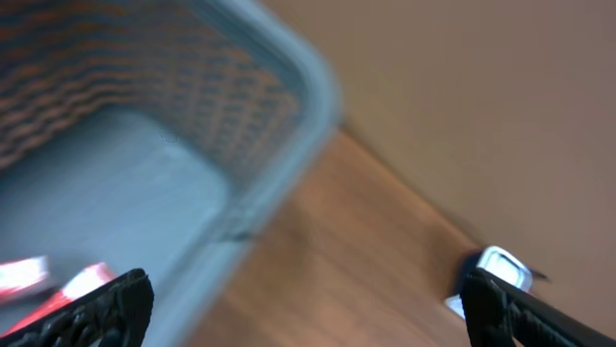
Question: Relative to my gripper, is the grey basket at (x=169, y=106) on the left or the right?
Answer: left

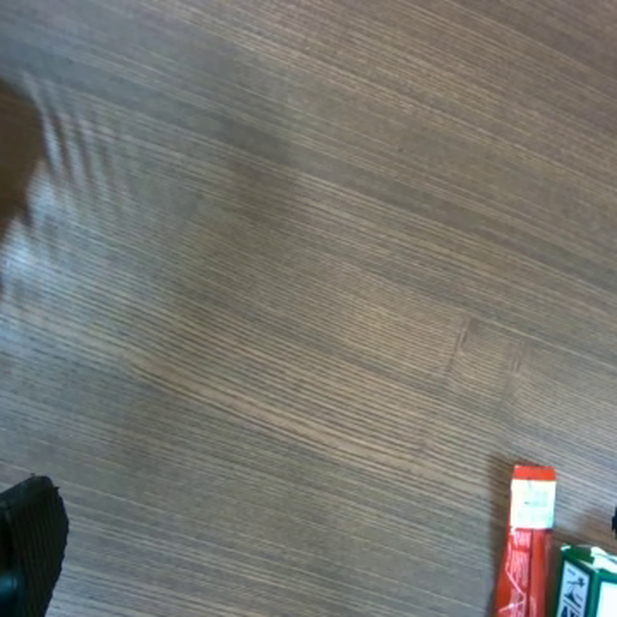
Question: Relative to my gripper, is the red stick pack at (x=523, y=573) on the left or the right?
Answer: right

